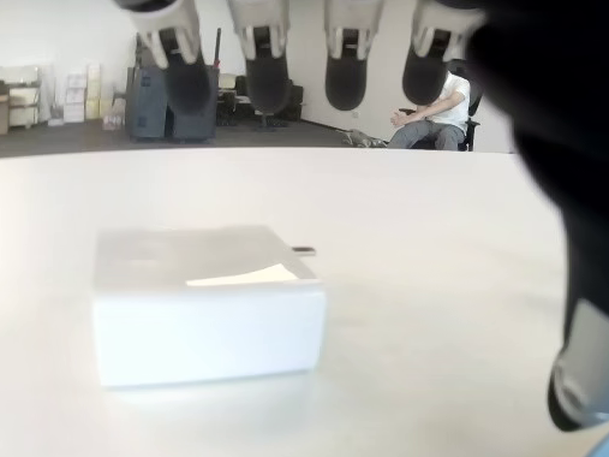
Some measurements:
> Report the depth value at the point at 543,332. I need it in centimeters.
Roughly 17.4 centimeters from the viewpoint.
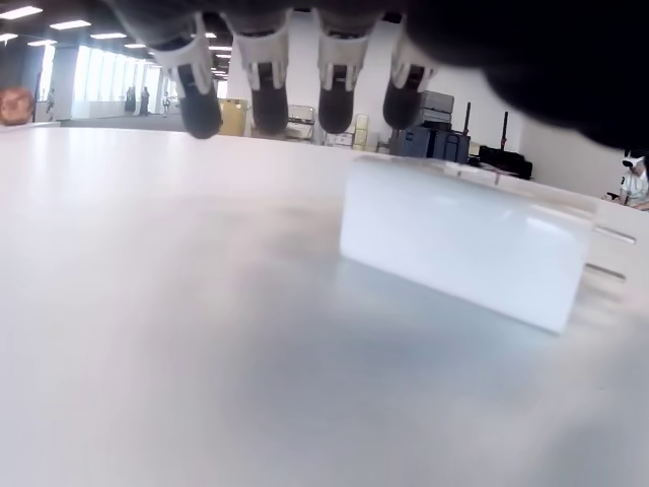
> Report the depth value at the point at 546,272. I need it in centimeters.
Roughly 8.5 centimeters from the viewpoint.
